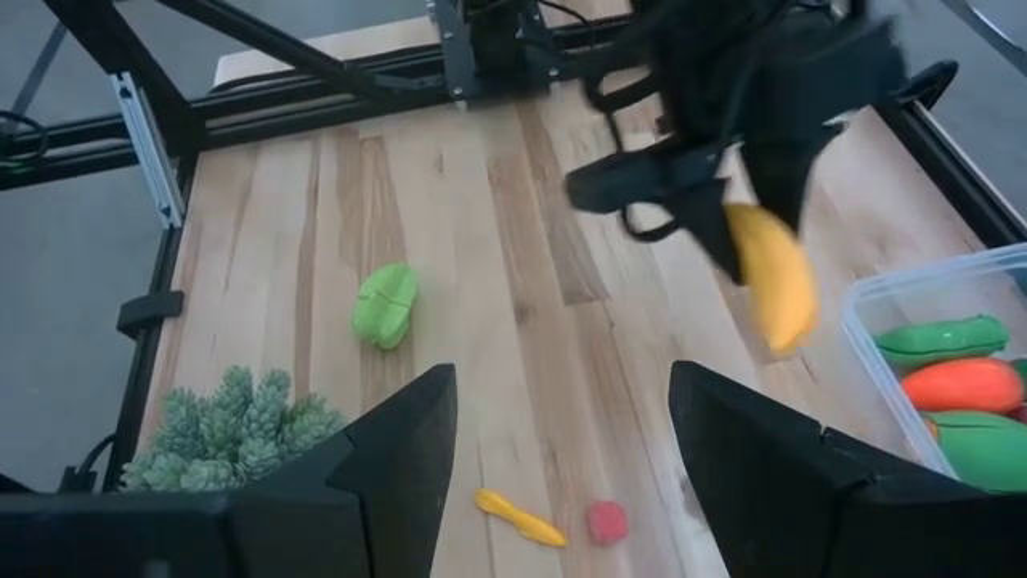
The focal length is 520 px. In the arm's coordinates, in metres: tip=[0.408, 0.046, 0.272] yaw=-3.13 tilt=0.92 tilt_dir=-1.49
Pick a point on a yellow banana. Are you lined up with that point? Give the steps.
Yellow banana: pixel (533, 527)
Spot straight below the gripper: (566, 542)
Offset right in the image ≈ -0.022 m
Offset up in the image ≈ 0.009 m
Image right, in the arm's axes = (cos(yaw), sin(yaw)) = (cos(-3.13), sin(-3.13)) = (-1.000, -0.012)
Image up, in the arm's axes = (-sin(yaw), cos(yaw)) = (0.012, -1.000)
Move = offset right * image right + offset up * image up = -0.022 * (-1.000, -0.012) + 0.009 * (0.012, -1.000) = (0.022, -0.009) m
Target = tip + move = (0.408, 0.046) + (0.022, -0.009) = (0.430, 0.037) m
Distance to move = sqrt(0.022^2 + (-0.009)^2) = 0.024 m
Lined up (within 0.02 m)? 0.024 >= 0.02, so no
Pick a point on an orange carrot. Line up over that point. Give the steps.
Orange carrot: pixel (974, 384)
Spot straight below the gripper: (566, 542)
Offset right in the image ≈ 0.275 m
Offset up in the image ≈ 0.090 m
Image right, in the arm's axes = (cos(yaw), sin(yaw)) = (cos(-3.13), sin(-3.13)) = (-1.000, -0.012)
Image up, in the arm's axes = (-sin(yaw), cos(yaw)) = (0.012, -1.000)
Move = offset right * image right + offset up * image up = 0.275 * (-1.000, -0.012) + 0.090 * (0.012, -1.000) = (-0.274, -0.093) m
Target = tip + move = (0.408, 0.046) + (-0.274, -0.093) = (0.134, -0.047) m
Distance to move = sqrt((-0.274)^2 + (-0.093)^2) = 0.289 m
Already lined up (within 0.02 m)? 0.289 >= 0.02, so no
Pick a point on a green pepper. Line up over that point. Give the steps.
Green pepper: pixel (936, 342)
Spot straight below the gripper: (566, 542)
Offset right in the image ≈ 0.269 m
Offset up in the image ≈ 0.125 m
Image right, in the arm's axes = (cos(yaw), sin(yaw)) = (cos(-3.13), sin(-3.13)) = (-1.000, -0.012)
Image up, in the arm's axes = (-sin(yaw), cos(yaw)) = (0.012, -1.000)
Move = offset right * image right + offset up * image up = 0.269 * (-1.000, -0.012) + 0.125 * (0.012, -1.000) = (-0.268, -0.128) m
Target = tip + move = (0.408, 0.046) + (-0.268, -0.128) = (0.140, -0.082) m
Distance to move = sqrt((-0.268)^2 + (-0.128)^2) = 0.297 m
Already lined up (within 0.02 m)? 0.297 >= 0.02, so no
